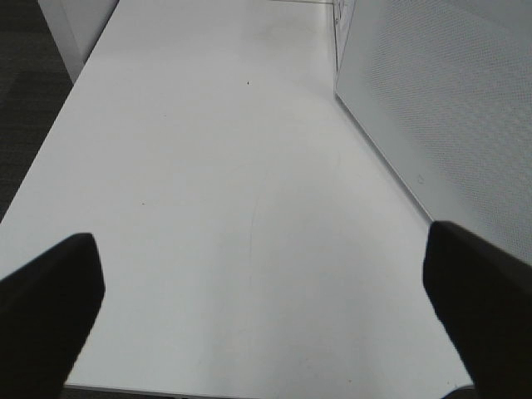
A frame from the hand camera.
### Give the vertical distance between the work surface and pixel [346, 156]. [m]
~0.00 metres

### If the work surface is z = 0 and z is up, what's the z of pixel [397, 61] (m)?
~0.12 metres

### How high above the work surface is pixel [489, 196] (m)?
~0.09 metres

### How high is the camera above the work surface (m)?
~0.36 metres

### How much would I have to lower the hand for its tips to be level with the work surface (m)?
~0.25 metres

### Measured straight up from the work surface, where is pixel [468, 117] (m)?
~0.13 metres

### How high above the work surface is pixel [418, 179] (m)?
~0.03 metres

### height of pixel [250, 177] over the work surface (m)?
~0.00 metres

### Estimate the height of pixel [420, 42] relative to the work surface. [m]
~0.15 metres

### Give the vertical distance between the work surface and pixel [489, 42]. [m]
~0.19 metres

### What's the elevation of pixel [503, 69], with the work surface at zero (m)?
~0.18 metres

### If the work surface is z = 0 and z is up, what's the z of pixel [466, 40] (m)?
~0.18 metres

